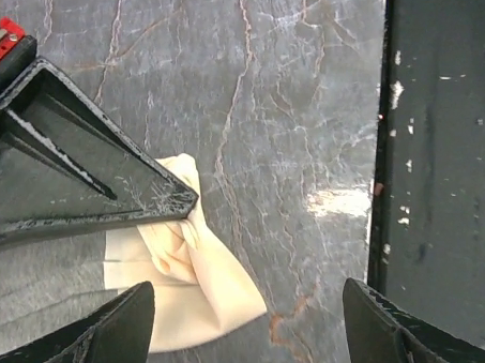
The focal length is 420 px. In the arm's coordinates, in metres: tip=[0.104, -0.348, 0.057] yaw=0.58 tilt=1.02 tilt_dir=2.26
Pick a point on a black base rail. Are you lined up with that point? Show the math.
Black base rail: pixel (483, 142)
Spot straight below the gripper: (267, 294)
Gap right in the picture ≈ 0.098 m
Gap up in the picture ≈ 0.065 m
Picture right, in the arm's axes = (cos(yaw), sin(yaw)) = (cos(0.58), sin(0.58)) = (0.836, 0.548)
Picture up, in the arm's axes = (-sin(yaw), cos(yaw)) = (-0.548, 0.836)
Move = gap right · picture right + gap up · picture up = 0.098 · (0.836, 0.548) + 0.065 · (-0.548, 0.836) = (0.046, 0.108) m
New position = tip + move = (0.104, -0.348) + (0.046, 0.108) = (0.150, -0.240) m
Distance to move = √(0.046² + 0.108²) = 0.117 m
Lined up (within 0.02 m)? 0.117 ≥ 0.02, so no
